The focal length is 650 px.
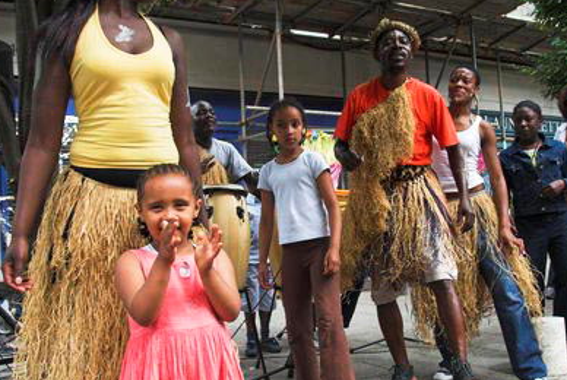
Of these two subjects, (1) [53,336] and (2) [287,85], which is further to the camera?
(2) [287,85]

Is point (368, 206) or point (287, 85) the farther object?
point (287, 85)

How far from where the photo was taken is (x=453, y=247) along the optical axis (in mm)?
3744

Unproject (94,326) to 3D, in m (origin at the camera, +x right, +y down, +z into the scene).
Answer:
(-0.62, 0.45, 2.11)

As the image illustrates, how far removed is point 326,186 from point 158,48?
4.61 feet

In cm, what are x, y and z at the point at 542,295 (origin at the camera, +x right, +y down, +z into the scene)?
(179, 73, 439)

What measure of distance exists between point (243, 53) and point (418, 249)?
865cm

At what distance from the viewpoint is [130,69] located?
221 centimetres

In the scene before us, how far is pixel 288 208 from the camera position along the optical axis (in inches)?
137

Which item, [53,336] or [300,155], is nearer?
[53,336]

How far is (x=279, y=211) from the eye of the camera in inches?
139

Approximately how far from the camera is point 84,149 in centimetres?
224

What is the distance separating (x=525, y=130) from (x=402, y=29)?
4.81 feet

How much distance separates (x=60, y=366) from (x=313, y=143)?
7373 mm

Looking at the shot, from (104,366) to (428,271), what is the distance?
6.51 feet

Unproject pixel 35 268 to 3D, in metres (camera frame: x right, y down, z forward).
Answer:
(-0.85, 0.27, 2.24)

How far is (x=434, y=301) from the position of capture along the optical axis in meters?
3.94

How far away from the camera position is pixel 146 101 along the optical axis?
2.25 meters

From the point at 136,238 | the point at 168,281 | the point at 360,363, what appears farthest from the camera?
the point at 360,363

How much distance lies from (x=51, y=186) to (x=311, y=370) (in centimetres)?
165

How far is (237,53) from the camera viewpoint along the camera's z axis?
11.6m

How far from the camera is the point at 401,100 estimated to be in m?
3.71

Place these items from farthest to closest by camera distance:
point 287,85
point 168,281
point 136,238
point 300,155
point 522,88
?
point 522,88 → point 287,85 → point 300,155 → point 136,238 → point 168,281
